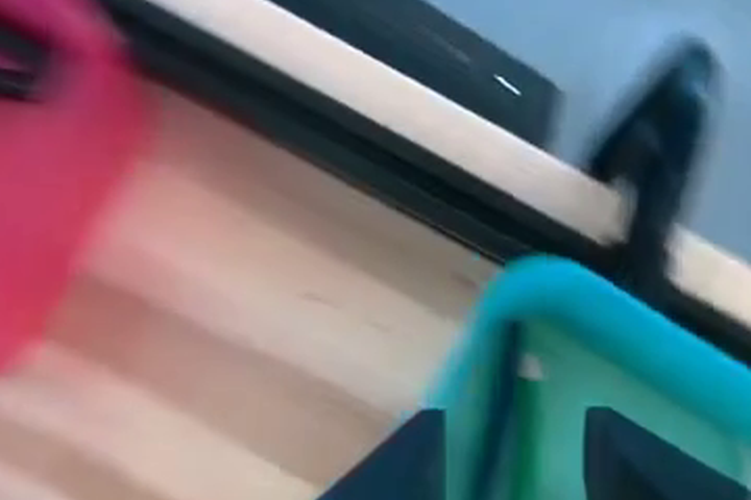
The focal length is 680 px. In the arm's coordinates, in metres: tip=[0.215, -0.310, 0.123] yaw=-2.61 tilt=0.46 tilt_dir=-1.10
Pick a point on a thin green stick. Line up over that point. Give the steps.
Thin green stick: at (526, 465)
Going straight down, the gripper lands at: (483, 410)
Offset right in the picture ≈ 0.015 m
Offset up in the picture ≈ -0.019 m
Picture right, in the arm's axes = (cos(yaw), sin(yaw)) = (cos(-2.61), sin(-2.61)) = (-0.862, -0.507)
Picture up, in the arm's axes = (-sin(yaw), cos(yaw)) = (0.507, -0.862)
Move = offset right × picture right + offset up × picture up = 0.015 × (-0.862, -0.507) + (-0.019) × (0.507, -0.862) = (-0.023, 0.009) m
Goal = tip + move = (0.215, -0.310) + (-0.023, 0.009) = (0.192, -0.301) m
Length of the move = √((-0.023)² + 0.009²) = 0.025 m
Already lined up (within 0.02 m)? 0.025 ≥ 0.02, so no
